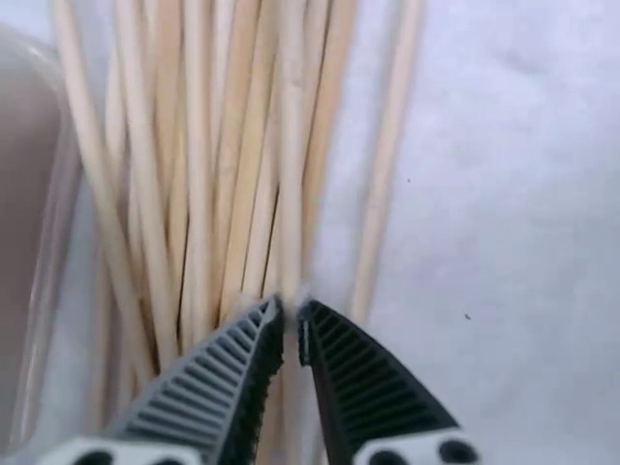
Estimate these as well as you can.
<question>Would you say the spot at pixel (20, 382) or the spot at pixel (309, 110) is farther from the camera?</question>
<answer>The spot at pixel (20, 382).</answer>
<question>How far is it from the spot at pixel (310, 201) over to the spot at pixel (358, 120)?</question>
<answer>3.2 cm.</answer>
<question>Distance from the spot at pixel (473, 359) to the spot at pixel (186, 164)?</question>
<answer>11.2 cm.</answer>
<question>Work out how far the spot at pixel (473, 359) is from the camera's viewpoint.</question>
<answer>14.4 cm.</answer>
<question>Could you check if the spot at pixel (358, 120) is closer to the camera than 6 cm? (yes/no)</question>
<answer>No.</answer>
<question>Give me the depth of the spot at pixel (186, 164).</question>
<answer>14.1 cm.</answer>
<question>Where along the depth axis is the spot at pixel (26, 286), counting from the camera?</question>
<answer>14.0 cm.</answer>
<question>Checking: how far is the spot at pixel (310, 201) from my camera right now?</question>
<answer>13.9 cm.</answer>
